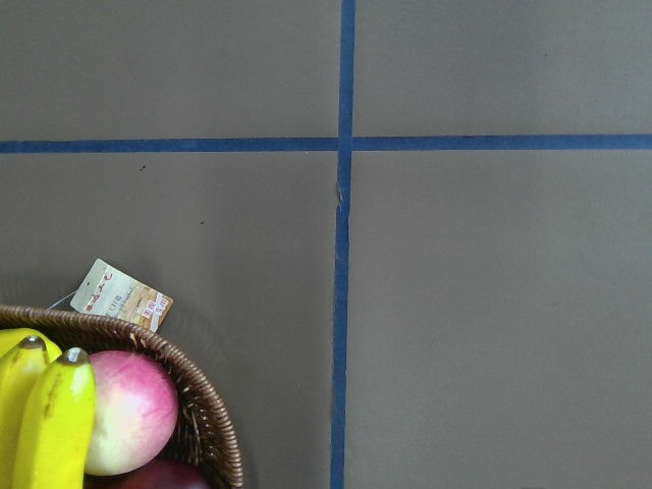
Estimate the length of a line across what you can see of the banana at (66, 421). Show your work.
True span ≈ 3.7 cm
Endpoints: (23, 414), (91, 425)
Apparent span = √((91 - 23)² + (425 - 414)²) = 69 px
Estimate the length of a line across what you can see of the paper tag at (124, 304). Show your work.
True span ≈ 7.0 cm
Endpoints: (83, 282), (158, 323)
Apparent span = √((158 - 83)² + (323 - 282)²) = 85 px
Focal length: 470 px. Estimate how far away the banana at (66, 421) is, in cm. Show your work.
Depth = focal length · true span / apparent span = 470 · 3.7 / 69 = 25.2 cm
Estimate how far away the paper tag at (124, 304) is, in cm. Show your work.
Depth = focal length · true span / apparent span = 470 · 7.0 / 85 = 38.7 cm
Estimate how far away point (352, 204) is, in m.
0.35
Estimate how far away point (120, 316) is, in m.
0.36
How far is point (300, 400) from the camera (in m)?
0.36
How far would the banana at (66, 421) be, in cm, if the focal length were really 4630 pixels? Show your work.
Depth = focal length · true span / apparent span = 4630 · 3.7 / 69 = 248.3 cm
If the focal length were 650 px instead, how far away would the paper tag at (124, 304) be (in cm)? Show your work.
Depth = focal length · true span / apparent span = 650 · 7.0 / 85 = 53.5 cm
